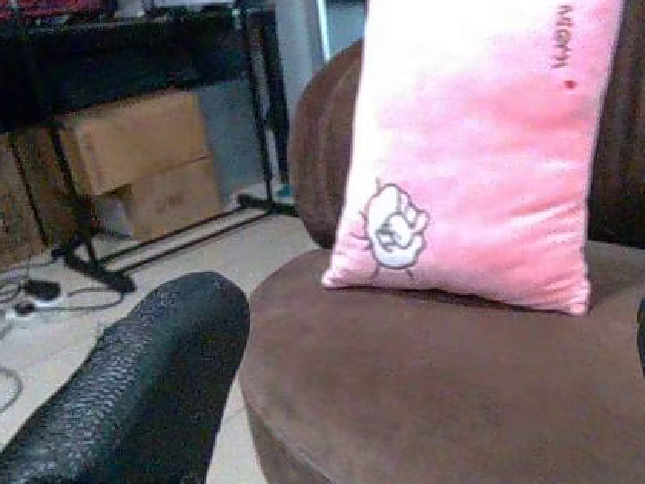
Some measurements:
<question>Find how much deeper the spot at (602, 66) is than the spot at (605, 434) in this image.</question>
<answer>5.2 inches</answer>
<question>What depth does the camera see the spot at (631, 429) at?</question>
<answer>17.0 inches</answer>
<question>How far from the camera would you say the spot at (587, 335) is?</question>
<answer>21.3 inches</answer>
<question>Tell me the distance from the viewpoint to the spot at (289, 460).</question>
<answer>22.3 inches</answer>
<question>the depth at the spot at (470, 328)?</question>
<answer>22.5 inches</answer>
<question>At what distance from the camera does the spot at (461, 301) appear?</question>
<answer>24.1 inches</answer>
